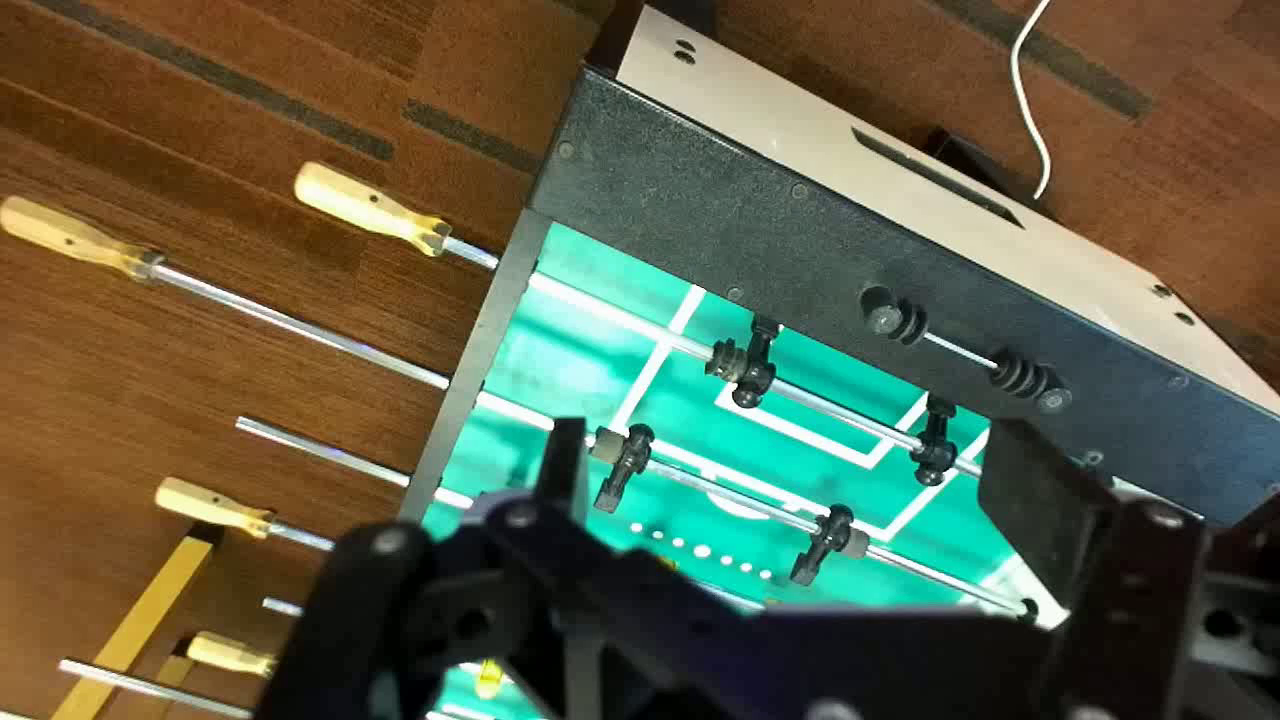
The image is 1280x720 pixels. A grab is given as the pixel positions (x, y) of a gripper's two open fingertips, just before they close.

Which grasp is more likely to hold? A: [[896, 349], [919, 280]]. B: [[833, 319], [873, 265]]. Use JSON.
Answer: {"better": "A", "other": "misses"}

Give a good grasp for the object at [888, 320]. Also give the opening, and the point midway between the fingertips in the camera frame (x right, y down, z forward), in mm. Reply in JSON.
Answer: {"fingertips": [[844, 329], [941, 285]], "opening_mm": 82, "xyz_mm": [201, -45, 600]}

